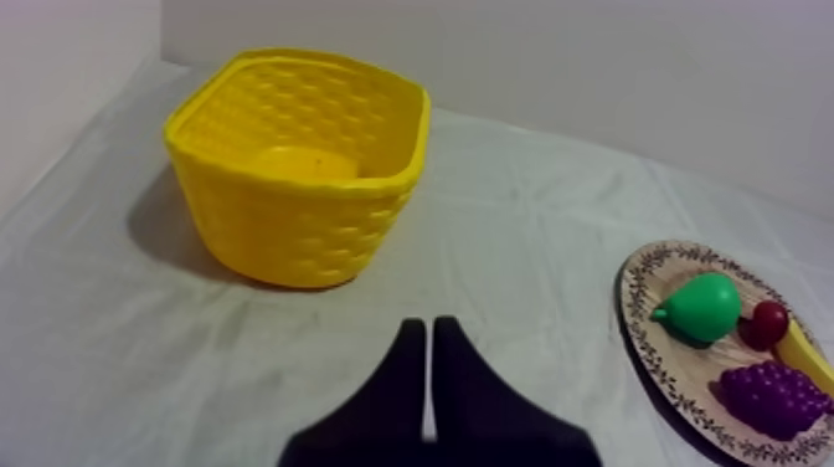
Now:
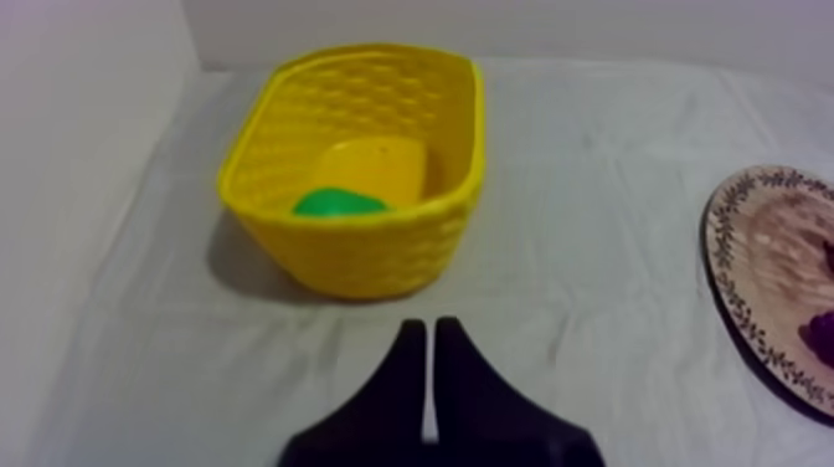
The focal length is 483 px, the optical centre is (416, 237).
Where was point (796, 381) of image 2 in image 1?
[706, 427]
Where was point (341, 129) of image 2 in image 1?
[282, 133]
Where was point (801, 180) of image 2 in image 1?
[716, 259]
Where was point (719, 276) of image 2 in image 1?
[631, 324]
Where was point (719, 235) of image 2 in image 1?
[633, 290]
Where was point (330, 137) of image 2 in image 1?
[270, 138]
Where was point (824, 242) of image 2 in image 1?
[736, 313]
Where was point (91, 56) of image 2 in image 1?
out of view
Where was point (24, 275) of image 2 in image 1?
out of view
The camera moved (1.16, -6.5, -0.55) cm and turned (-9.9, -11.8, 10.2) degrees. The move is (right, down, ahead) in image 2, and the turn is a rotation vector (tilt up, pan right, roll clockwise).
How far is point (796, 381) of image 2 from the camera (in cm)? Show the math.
Match in image 1: (706, 427)
Lens distortion: too large to triangulate
Estimated depth: about 29.3 cm
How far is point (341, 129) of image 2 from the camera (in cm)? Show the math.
Match in image 1: (282, 133)
Lens distortion: small
Corrected for the turn = (282, 133) rotated by (9.9, 11.8, -10.2) degrees = (357, 65)
Parallax in y = 65 - 129 = -64 px
Pixels from centre = 65 - 237 = -172 px
Depth = (focal length * move down - pixels from centre * move ahead) / parallax = (483 * (-6.5) - (-172) * (-0.55)) / (-64) = (-3139.5 - 94.6) / (-64) = -3234.1 / (-64) = 50.5 cm
